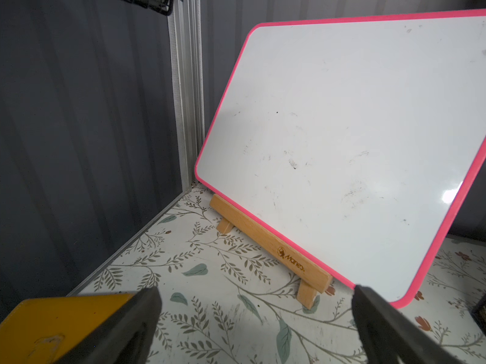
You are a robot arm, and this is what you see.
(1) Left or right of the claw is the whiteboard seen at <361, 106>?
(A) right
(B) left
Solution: A
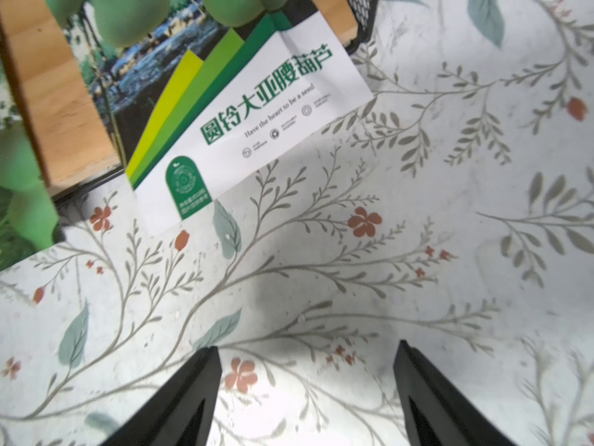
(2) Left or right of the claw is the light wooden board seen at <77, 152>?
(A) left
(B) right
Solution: A
